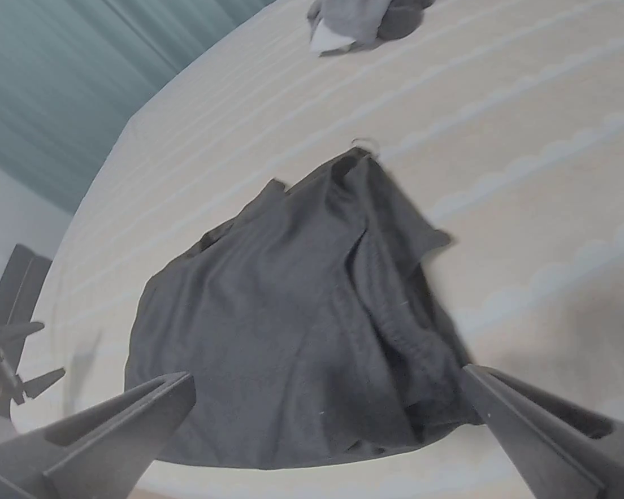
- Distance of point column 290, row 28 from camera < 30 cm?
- nope
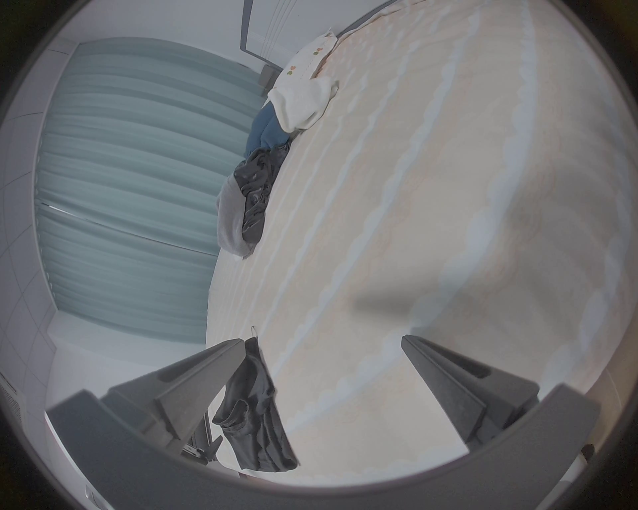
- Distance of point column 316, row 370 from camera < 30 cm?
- yep
